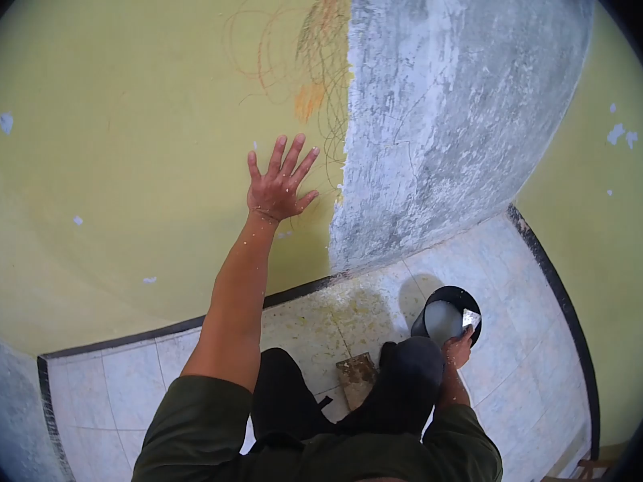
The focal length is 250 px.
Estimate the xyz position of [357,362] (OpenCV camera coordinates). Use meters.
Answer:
(0.136, 0.443, 0.821)

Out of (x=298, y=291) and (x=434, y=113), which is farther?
(x=298, y=291)

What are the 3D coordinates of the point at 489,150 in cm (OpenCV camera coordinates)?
(55.2, -29.3, 62.4)

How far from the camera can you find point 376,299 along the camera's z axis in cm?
98.3

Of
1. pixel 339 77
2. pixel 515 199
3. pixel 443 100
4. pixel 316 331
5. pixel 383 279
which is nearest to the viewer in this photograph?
pixel 339 77

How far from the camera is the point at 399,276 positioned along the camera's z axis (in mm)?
1023

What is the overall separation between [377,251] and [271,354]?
0.526 metres

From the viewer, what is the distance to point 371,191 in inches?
23.32

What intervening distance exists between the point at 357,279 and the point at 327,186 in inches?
23.28

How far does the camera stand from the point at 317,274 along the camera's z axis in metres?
0.872

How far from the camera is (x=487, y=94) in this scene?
42.0 centimetres

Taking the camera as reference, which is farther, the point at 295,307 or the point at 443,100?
the point at 295,307

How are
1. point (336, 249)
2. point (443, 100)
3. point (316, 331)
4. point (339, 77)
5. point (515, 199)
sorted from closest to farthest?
1. point (339, 77)
2. point (443, 100)
3. point (336, 249)
4. point (316, 331)
5. point (515, 199)

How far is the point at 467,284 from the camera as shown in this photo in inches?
39.02

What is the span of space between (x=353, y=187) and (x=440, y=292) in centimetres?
49.1

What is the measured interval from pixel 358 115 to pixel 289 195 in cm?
19.2

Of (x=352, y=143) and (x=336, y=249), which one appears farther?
(x=336, y=249)

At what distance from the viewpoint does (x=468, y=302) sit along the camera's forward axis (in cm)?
74.4

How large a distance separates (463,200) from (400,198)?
1.235 feet

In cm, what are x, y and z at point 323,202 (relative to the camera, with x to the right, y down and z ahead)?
(0.5, -8.8, 55.6)

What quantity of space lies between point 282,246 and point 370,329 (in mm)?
524

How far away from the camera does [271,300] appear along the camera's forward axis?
3.094 feet

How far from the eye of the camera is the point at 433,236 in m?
1.023
